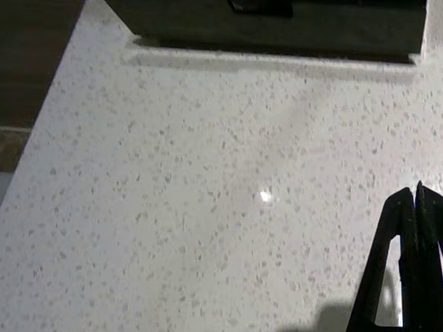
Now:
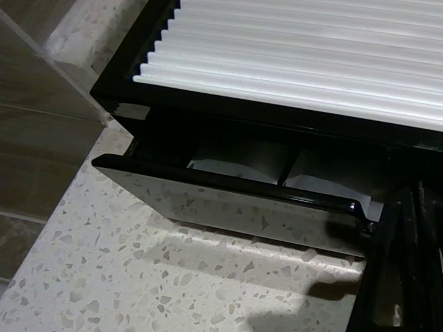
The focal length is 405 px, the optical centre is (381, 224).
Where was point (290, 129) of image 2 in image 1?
out of view
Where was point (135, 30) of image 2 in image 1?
out of view
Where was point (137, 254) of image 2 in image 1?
[122, 63]
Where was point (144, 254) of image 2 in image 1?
[126, 63]
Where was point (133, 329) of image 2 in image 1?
[127, 98]
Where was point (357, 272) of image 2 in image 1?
[246, 58]
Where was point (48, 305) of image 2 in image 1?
[77, 92]
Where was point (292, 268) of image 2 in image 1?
[210, 60]
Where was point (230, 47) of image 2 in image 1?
out of view
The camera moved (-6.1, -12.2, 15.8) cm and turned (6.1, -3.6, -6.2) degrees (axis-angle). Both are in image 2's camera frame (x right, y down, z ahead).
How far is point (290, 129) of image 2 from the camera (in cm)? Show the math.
In image 1: out of view, so can't triangulate
Depth ≈ 11.3 cm
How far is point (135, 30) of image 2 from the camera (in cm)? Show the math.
In image 1: out of view, so can't triangulate
Depth ≈ 12.9 cm
